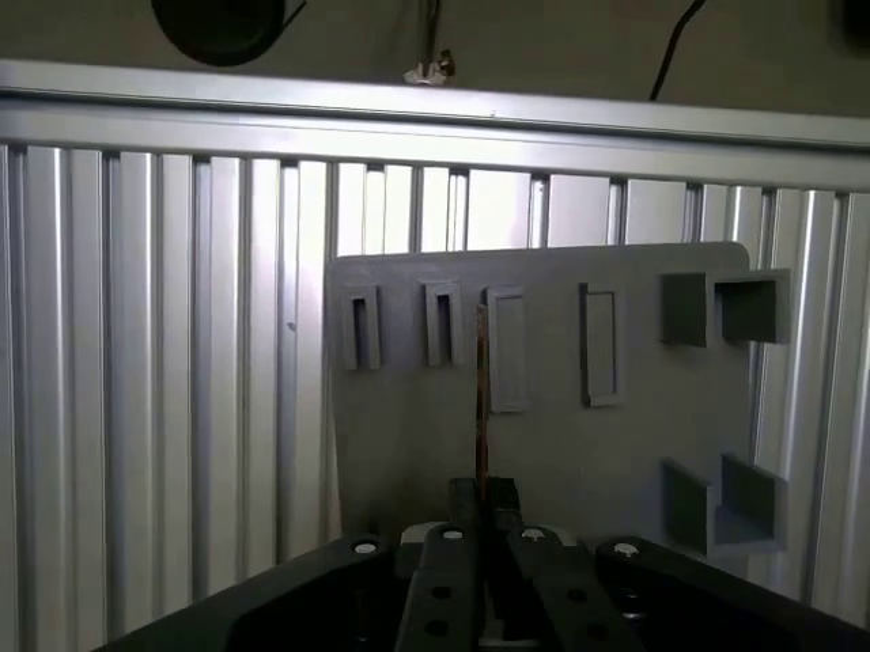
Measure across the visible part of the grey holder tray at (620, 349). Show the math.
Physical size ≈ 20.7 cm
Edge pixels: (332, 399), (748, 399)
Apparent size = 748 - 332 = 416 px
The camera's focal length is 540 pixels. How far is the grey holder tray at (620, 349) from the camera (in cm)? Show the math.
Distance = focal length * physical size / apparent size = 540 * 20.7 / 416 = 26.9 cm
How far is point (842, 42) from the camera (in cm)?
112.0
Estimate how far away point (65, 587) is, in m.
0.25
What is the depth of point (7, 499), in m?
0.25
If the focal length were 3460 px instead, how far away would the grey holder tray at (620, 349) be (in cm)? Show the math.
Distance = focal length * physical size / apparent size = 3460 * 20.7 / 416 = 172.2 cm
